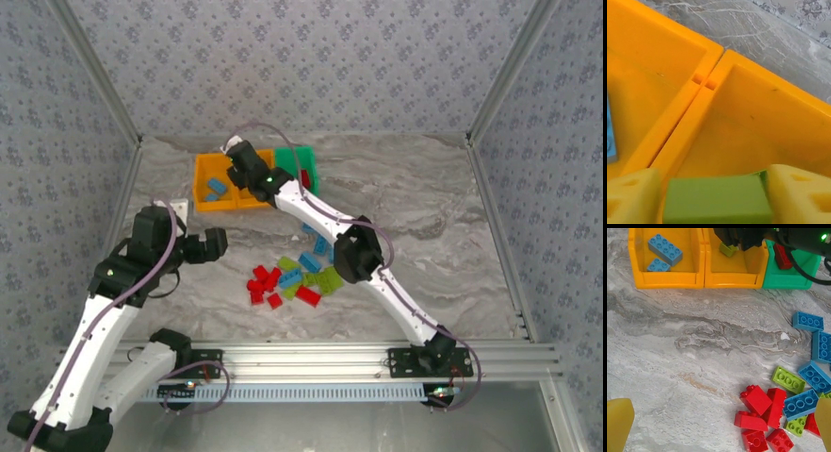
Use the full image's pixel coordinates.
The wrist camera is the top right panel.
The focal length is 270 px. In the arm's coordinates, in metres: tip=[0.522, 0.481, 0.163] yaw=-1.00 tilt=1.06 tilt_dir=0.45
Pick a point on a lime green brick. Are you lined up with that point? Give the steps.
Lime green brick: pixel (717, 208)
Where the gripper would land, going straight down: (713, 179)
Gap right in the picture ≈ -0.003 m
Gap up in the picture ≈ -0.011 m
Picture right, in the arm's axes = (cos(yaw), sin(yaw)) = (cos(-1.00), sin(-1.00)) = (0.540, -0.841)
Picture up, in the arm's axes = (-sin(yaw), cos(yaw)) = (0.841, 0.540)
Move = gap right × picture right + gap up × picture up = -0.003 × (0.540, -0.841) + (-0.011) × (0.841, 0.540) = (-0.011, -0.003) m
New position = tip + move = (0.522, 0.481) + (-0.011, -0.003) = (0.511, 0.478) m
Distance to move = √((-0.011)² + (-0.003)²) = 0.011 m
Lined up (within 0.02 m)? 0.011 < 0.02, so yes
